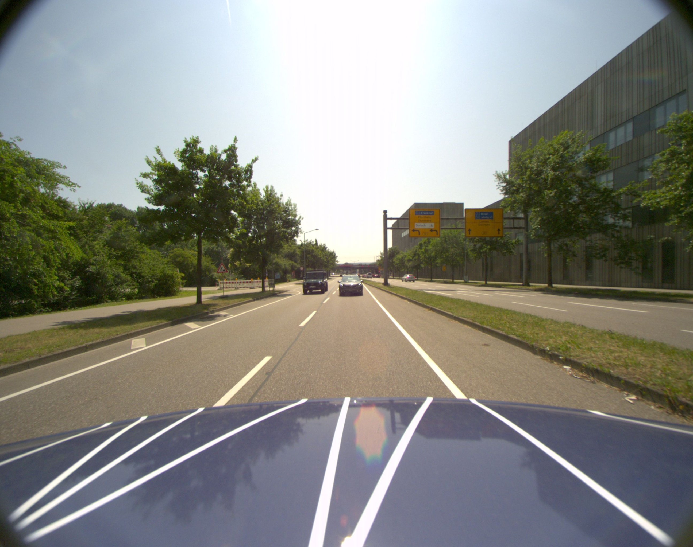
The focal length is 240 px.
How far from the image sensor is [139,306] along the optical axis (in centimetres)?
1313

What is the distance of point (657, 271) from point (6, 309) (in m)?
43.1

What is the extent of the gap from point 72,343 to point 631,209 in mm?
36497

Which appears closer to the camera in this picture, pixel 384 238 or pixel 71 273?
pixel 71 273

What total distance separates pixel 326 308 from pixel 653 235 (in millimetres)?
27991

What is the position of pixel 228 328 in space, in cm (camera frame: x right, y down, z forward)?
(-397, 172, 808)

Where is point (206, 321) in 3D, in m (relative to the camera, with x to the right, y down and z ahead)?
(-5.43, 1.76, 9.35)

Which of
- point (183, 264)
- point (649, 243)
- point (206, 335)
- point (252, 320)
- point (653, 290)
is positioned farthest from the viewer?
point (183, 264)

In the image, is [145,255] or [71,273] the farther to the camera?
[145,255]

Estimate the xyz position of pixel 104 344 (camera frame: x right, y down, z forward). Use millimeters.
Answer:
(-5946, 1669, 5943)

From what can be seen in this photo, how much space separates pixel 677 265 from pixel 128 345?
33526 millimetres

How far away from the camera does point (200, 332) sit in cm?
767

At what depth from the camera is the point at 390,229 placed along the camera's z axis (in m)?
24.8

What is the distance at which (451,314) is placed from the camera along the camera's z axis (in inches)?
322

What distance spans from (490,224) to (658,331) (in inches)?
811

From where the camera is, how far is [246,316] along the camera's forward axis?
10382 millimetres

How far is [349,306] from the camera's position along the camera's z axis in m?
12.3

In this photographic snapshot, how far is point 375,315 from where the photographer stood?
9.60 meters

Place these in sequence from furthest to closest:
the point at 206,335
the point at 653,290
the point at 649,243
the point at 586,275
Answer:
the point at 586,275, the point at 653,290, the point at 649,243, the point at 206,335

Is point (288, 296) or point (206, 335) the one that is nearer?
point (206, 335)

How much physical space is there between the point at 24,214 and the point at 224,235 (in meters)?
8.98

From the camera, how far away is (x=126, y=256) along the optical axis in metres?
19.1

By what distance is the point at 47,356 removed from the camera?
5040 millimetres
